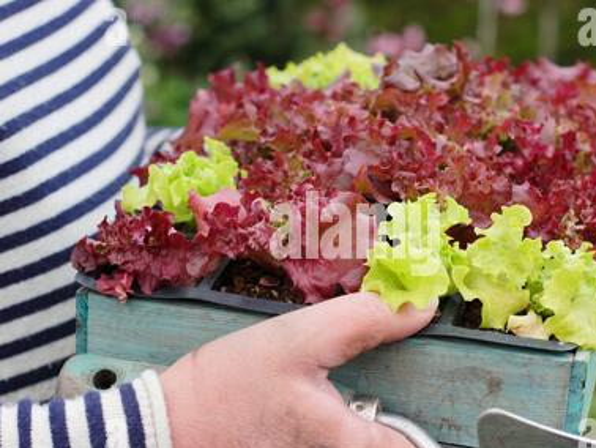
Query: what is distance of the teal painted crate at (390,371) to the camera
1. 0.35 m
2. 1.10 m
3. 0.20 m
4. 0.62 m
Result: 2.
